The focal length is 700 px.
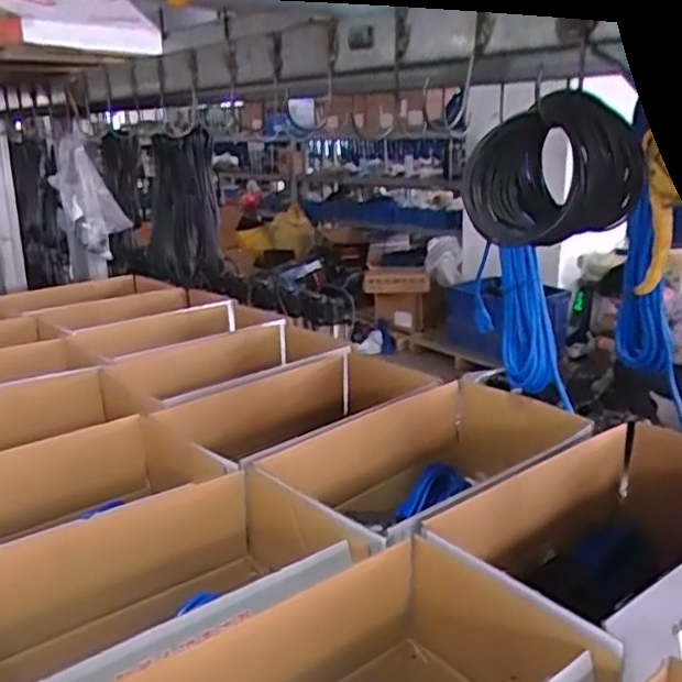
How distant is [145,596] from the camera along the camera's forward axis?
30.29 inches

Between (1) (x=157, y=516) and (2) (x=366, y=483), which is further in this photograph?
(2) (x=366, y=483)

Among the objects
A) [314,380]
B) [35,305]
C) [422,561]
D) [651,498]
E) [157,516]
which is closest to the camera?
[422,561]

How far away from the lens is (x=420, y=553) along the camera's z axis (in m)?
0.662

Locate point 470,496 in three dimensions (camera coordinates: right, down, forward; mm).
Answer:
(137, 165, 745)

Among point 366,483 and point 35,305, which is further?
point 35,305

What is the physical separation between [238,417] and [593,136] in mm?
733

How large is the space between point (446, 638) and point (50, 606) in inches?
15.73

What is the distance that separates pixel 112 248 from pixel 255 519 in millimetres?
693

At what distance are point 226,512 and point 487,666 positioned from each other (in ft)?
1.093

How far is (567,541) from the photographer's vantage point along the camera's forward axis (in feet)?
2.873

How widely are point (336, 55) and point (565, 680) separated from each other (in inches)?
23.60

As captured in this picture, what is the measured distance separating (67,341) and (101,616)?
27.31 inches

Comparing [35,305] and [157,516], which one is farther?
[35,305]

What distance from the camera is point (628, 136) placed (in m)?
0.501

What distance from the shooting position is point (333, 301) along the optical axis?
170.8 cm

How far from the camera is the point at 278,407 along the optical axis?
3.718ft

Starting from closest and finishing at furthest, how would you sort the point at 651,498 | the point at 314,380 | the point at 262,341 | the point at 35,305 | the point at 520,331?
the point at 651,498 < the point at 520,331 < the point at 314,380 < the point at 262,341 < the point at 35,305

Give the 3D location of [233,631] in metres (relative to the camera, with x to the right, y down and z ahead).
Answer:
(-0.084, 0.228, 0.549)

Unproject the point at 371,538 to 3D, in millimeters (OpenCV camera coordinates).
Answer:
(29, 191, 678)

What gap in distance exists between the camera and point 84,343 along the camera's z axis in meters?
1.315

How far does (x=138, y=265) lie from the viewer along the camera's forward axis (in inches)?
75.90

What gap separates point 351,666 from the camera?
2.145 feet
